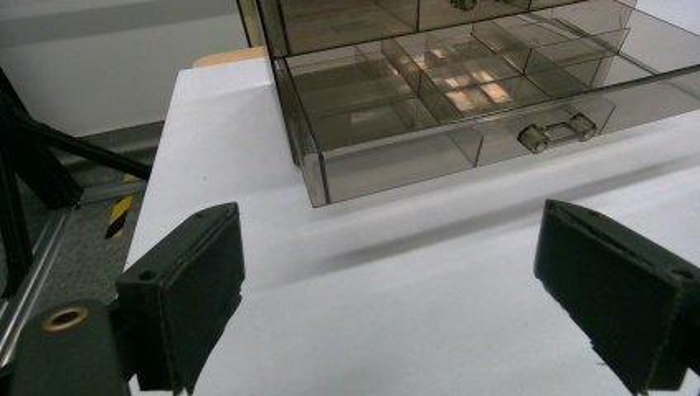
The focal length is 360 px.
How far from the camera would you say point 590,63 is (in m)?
0.245

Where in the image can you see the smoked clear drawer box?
(446, 91)

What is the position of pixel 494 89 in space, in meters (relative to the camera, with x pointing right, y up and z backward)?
(0.095, 0.071, -0.235)

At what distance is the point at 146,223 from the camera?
0.677ft

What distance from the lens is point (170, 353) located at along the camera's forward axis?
0.065 metres

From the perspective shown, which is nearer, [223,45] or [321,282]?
[321,282]

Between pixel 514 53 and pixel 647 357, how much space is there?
0.207 meters

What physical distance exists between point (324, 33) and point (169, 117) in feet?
0.578

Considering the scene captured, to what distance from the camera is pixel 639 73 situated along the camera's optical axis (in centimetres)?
22.1

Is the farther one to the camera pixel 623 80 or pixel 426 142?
pixel 623 80

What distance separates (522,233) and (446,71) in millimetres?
106

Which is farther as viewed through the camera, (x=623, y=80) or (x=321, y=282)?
(x=623, y=80)

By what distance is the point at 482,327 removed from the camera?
0.482 ft

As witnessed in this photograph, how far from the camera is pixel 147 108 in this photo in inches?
51.60

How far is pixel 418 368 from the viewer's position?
0.137 metres

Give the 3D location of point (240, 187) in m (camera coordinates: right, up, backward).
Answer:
(-0.069, 0.007, -0.224)

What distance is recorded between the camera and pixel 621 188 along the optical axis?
19.8cm

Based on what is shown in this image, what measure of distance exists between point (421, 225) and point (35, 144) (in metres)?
1.242
